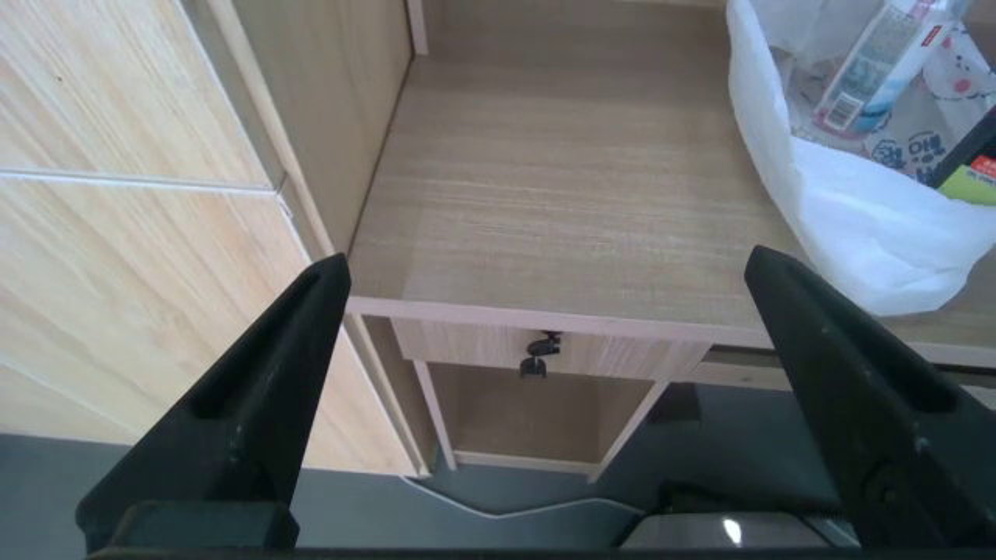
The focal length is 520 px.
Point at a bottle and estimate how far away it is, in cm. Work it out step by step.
Pixel: (908, 30)
Opposite edges: (859, 36), (912, 77)
Apparent size = sqrt((912 - 859)^2 + (77 - 36)^2) = 67 px
Actual size: about 5.3 cm
Depth = focal length * actual size / apparent size = 520 * 5.3 / 67 = 41.1 cm
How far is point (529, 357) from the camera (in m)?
0.461
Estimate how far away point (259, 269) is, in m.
0.387
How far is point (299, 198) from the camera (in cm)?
34.0
